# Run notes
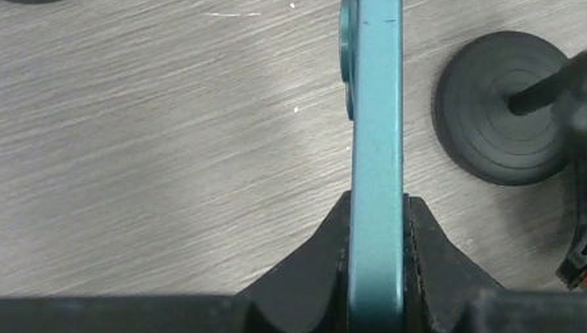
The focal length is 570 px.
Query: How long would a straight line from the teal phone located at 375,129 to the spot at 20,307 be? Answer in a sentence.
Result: A straight line from the teal phone located at 375,129 to the spot at 20,307 would be 5.8 cm long.
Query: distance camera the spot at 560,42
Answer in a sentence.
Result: From where the picture was taken, the spot at 560,42 is about 40.0 cm away.
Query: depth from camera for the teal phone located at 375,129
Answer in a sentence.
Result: From the lens, the teal phone located at 375,129 is about 8.6 cm away.
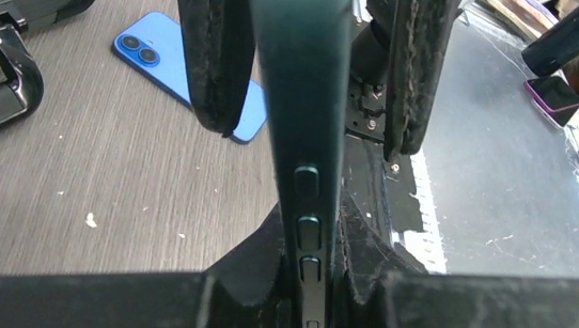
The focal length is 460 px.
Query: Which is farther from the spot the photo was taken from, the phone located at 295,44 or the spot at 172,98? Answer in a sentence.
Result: Of the phone located at 295,44 and the spot at 172,98, the more remote from the camera is the spot at 172,98.
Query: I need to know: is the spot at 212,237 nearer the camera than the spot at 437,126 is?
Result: Yes.
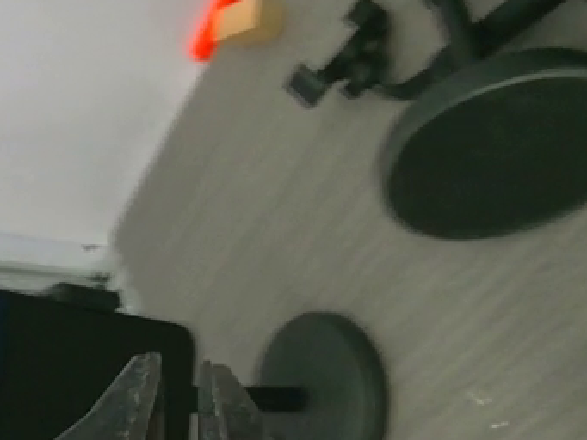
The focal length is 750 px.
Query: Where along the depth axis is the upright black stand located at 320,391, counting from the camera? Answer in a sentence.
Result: The distance from the camera to the upright black stand located at 320,391 is 45.9 cm.
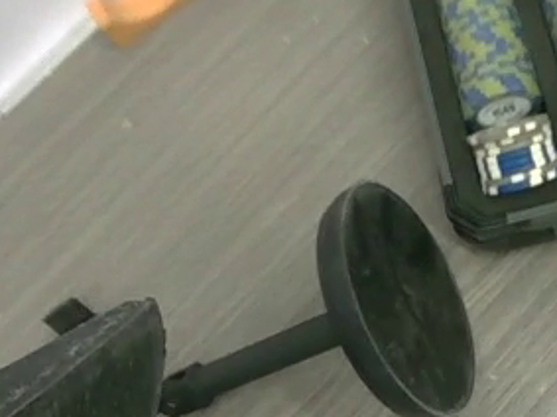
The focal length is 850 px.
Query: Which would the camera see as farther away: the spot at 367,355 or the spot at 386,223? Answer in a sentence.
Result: Depth comparison of the spot at 367,355 and the spot at 386,223: the farther is the spot at 386,223.
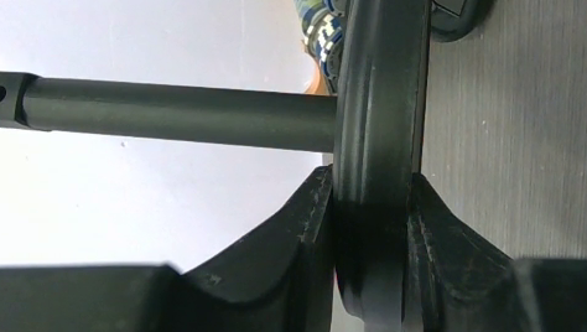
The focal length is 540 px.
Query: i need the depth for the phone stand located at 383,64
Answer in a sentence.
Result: The estimated depth of the phone stand located at 383,64 from the camera is 10.8 cm.
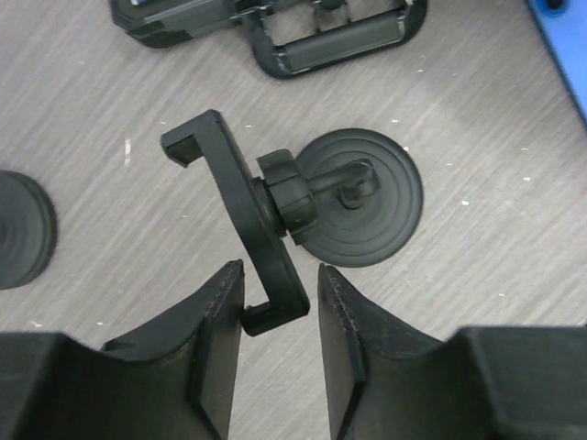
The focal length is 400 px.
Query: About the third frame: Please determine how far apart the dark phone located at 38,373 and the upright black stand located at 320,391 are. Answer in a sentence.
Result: The Euclidean distance from the dark phone located at 38,373 to the upright black stand located at 320,391 measures 19.7 cm.
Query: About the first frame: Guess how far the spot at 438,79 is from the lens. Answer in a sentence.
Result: As far as I can tell, the spot at 438,79 is 40.4 cm from the camera.
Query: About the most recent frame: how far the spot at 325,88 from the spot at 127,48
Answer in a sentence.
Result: The distance from the spot at 325,88 to the spot at 127,48 is 18.6 cm.
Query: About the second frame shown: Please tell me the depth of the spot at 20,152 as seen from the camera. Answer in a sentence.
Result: The distance from the camera to the spot at 20,152 is 32.6 cm.
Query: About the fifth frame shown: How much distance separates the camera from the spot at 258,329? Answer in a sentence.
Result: The spot at 258,329 has a depth from the camera of 5.3 cm.
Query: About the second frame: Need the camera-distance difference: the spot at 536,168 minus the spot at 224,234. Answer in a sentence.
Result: The camera's distance to the spot at 536,168 is greater than its distance to the spot at 224,234 by 29.0 cm.
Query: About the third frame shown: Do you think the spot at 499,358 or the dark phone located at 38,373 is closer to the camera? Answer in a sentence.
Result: Looking at the spot at 499,358 and the dark phone located at 38,373, what sits nearer the lens is the dark phone located at 38,373.
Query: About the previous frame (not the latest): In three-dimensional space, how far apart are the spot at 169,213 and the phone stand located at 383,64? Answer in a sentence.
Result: From the spot at 169,213 to the phone stand located at 383,64 it is 62.1 cm.
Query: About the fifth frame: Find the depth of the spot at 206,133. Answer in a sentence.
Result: The camera depth at the spot at 206,133 is 16.7 cm.
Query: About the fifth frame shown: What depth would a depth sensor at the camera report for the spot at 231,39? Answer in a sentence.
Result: The camera is separated from the spot at 231,39 by 64.8 cm.
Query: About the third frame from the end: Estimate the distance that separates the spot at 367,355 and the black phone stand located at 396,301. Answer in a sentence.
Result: The 3D distance between the spot at 367,355 and the black phone stand located at 396,301 comes to 4.1 cm.
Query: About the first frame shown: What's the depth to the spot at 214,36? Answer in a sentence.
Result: From the lens, the spot at 214,36 is about 40.4 cm away.
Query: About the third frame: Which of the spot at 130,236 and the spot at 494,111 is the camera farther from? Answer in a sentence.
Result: Given the spot at 130,236 and the spot at 494,111, the farther one from the lens is the spot at 130,236.
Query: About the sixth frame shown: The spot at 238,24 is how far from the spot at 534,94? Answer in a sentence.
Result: The distance from the spot at 534,94 to the spot at 238,24 is 24.3 cm.
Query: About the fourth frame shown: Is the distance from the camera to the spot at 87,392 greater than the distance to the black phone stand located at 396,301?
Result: No.
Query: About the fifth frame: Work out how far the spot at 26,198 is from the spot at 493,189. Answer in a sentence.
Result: The straight-line distance between the spot at 26,198 and the spot at 493,189 is 57.1 cm.
